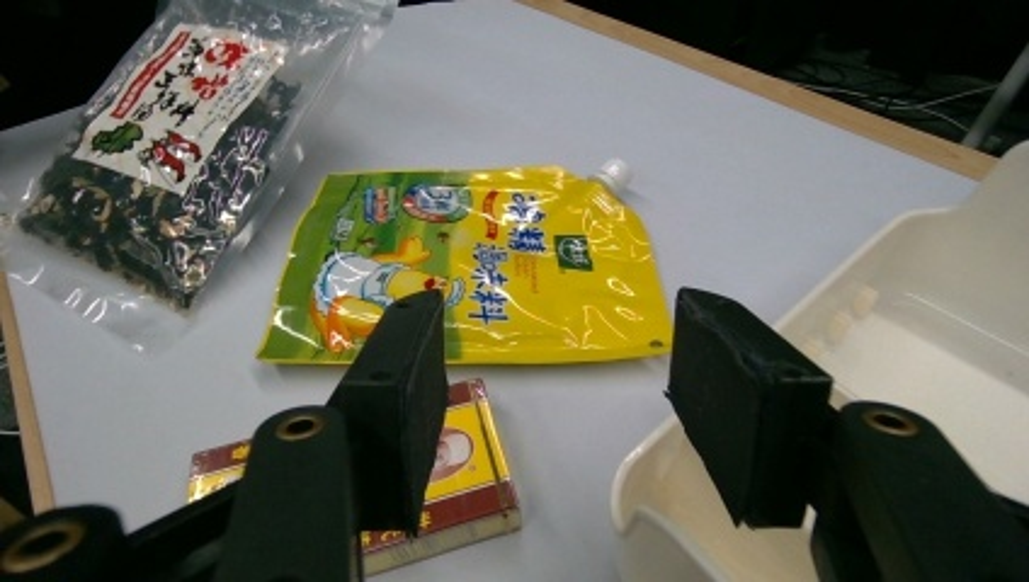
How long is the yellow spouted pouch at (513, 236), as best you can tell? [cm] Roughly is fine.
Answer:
Roughly 20 centimeters
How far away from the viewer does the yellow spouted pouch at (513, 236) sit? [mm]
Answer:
Roughly 306 millimeters
